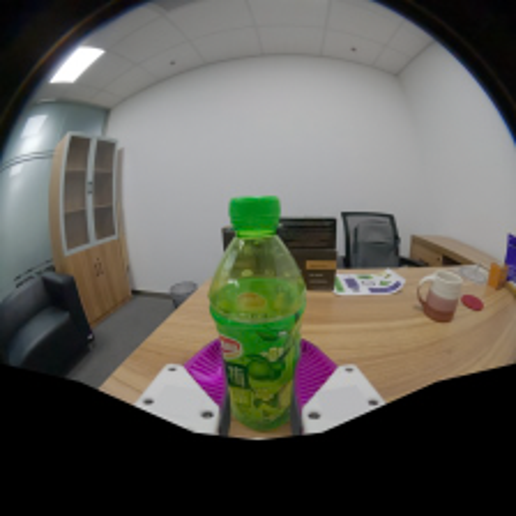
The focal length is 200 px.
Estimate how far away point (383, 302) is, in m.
0.356
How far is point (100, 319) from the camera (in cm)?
150.7
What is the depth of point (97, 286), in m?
1.536
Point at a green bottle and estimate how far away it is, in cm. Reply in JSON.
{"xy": [256, 296], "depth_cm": 8.7}
